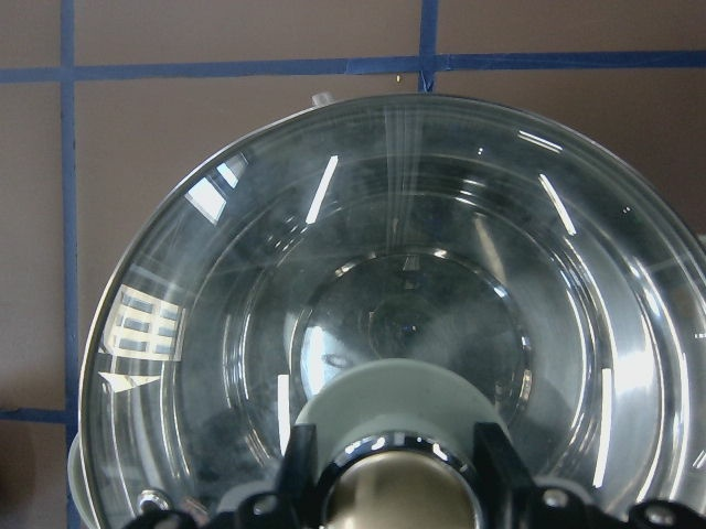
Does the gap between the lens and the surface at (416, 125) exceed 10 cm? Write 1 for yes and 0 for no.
1

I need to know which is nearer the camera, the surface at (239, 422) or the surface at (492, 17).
The surface at (239, 422).

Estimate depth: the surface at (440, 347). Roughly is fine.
29 cm.

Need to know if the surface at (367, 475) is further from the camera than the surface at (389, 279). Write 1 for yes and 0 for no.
0

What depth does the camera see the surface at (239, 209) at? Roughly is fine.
23 cm.

